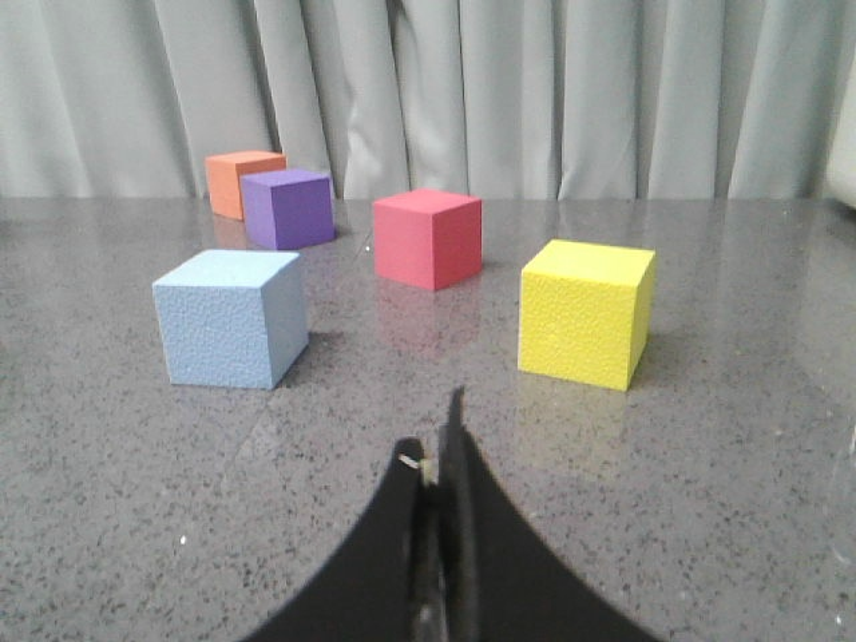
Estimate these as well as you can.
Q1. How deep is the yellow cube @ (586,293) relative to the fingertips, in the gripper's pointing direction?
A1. Looks like 8.6 in.

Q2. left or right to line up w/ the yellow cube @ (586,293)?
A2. Right, I think.

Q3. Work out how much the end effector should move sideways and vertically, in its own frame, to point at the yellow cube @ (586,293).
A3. Move 3.1 in to the right and 1.6 in down.

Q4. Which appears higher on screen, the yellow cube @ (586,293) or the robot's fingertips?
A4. The yellow cube @ (586,293) is higher in the photo.

